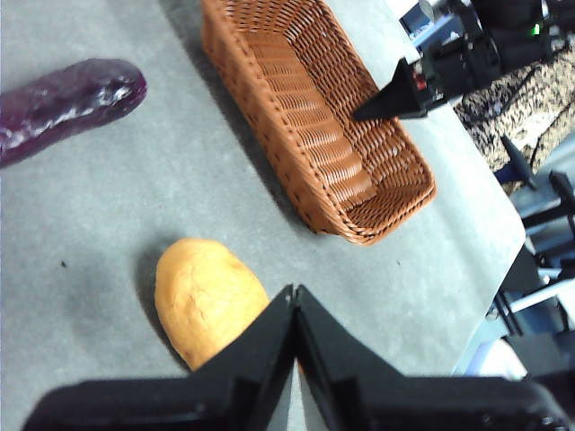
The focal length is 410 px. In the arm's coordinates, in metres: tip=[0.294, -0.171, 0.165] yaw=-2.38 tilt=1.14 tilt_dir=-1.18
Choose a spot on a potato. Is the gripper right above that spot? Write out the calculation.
Potato: pixel (207, 297)
Where the gripper would land: (127, 397)
Offset right in the image: about 0.015 m
Offset up in the image: about 0.043 m
Image right, in the arm's axes = (cos(yaw), sin(yaw)) = (cos(-2.38), sin(-2.38)) = (-0.724, -0.690)
Image up, in the arm's axes = (-sin(yaw), cos(yaw)) = (0.690, -0.724)
Move = offset right * image right + offset up * image up = 0.015 * (-0.724, -0.690) + 0.043 * (0.690, -0.724) = (0.019, -0.041) m
Goal = tip + move = (0.294, -0.171) + (0.019, -0.041) = (0.313, -0.212) m
Distance to move = sqrt(0.019^2 + (-0.041)^2) = 0.045 m
Lined up (within 0.02 m)? 0.045 >= 0.02, so no
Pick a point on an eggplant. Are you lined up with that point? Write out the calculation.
Eggplant: pixel (67, 108)
Where the gripper would land: (127, 397)
Offset right in the image: about -0.086 m
Offset up in the image: about 0.144 m
Image right, in the arm's axes = (cos(yaw), sin(yaw)) = (cos(-2.38), sin(-2.38)) = (-0.724, -0.690)
Image up, in the arm's axes = (-sin(yaw), cos(yaw)) = (0.690, -0.724)
Move = offset right * image right + offset up * image up = -0.086 * (-0.724, -0.690) + 0.144 * (0.690, -0.724) = (0.162, -0.045) m
Goal = tip + move = (0.294, -0.171) + (0.162, -0.045) = (0.456, -0.216) m
Distance to move = sqrt(0.162^2 + (-0.045)^2) = 0.168 m
Lined up (within 0.02 m)? 0.168 >= 0.02, so no
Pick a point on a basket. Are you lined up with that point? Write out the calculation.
Basket: pixel (314, 118)
Where the gripper would land: (127, 397)
Offset right in the image: about 0.130 m
Offset up in the image: about 0.312 m
Image right, in the arm's axes = (cos(yaw), sin(yaw)) = (cos(-2.38), sin(-2.38)) = (-0.724, -0.690)
Image up, in the arm's axes = (-sin(yaw), cos(yaw)) = (0.690, -0.724)
Move = offset right * image right + offset up * image up = 0.130 * (-0.724, -0.690) + 0.312 * (0.690, -0.724) = (0.121, -0.316) m
Goal = tip + move = (0.294, -0.171) + (0.121, -0.316) = (0.415, -0.487) m
Distance to move = sqrt(0.121^2 + (-0.316)^2) = 0.338 m
Lined up (within 0.02 m)? 0.338 >= 0.02, so no
